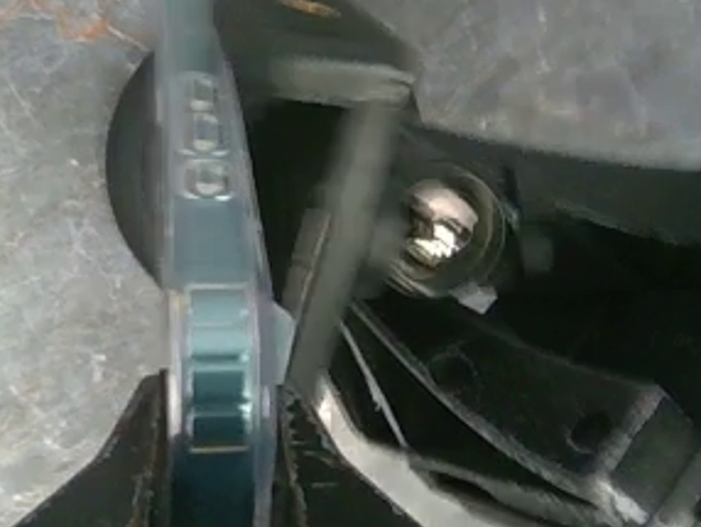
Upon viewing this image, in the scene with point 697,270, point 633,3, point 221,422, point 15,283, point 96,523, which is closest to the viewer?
point 96,523

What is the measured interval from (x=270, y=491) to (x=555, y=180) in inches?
4.73

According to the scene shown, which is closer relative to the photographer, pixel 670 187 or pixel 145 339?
pixel 670 187

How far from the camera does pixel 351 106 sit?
0.148 m

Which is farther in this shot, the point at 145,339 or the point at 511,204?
the point at 145,339

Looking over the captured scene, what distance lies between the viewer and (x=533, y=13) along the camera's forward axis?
0.359 m

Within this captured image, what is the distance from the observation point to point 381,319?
20.1cm

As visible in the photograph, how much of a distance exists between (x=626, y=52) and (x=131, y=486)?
12.52 inches

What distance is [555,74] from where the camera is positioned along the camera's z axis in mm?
365

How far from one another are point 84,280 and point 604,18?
0.212 m

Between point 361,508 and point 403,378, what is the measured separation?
0.128m

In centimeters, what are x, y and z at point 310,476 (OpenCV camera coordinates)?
(-0.4, 2.3, 10.2)

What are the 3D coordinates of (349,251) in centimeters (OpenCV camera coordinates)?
(0.0, -0.2, 15.6)

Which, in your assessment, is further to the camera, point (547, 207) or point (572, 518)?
point (547, 207)

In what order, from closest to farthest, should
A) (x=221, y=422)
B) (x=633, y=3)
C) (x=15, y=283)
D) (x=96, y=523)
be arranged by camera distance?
(x=96, y=523) < (x=221, y=422) < (x=15, y=283) < (x=633, y=3)

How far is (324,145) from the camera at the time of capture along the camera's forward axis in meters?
0.155

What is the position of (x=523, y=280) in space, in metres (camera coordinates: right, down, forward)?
(0.035, 0.004, 0.203)

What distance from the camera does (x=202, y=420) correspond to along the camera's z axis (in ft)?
0.353

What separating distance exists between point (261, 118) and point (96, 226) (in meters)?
0.173

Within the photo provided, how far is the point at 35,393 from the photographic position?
0.333 metres

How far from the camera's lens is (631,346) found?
19.2 centimetres

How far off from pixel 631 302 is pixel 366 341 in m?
0.056

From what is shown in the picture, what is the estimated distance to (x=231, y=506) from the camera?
11.1 cm
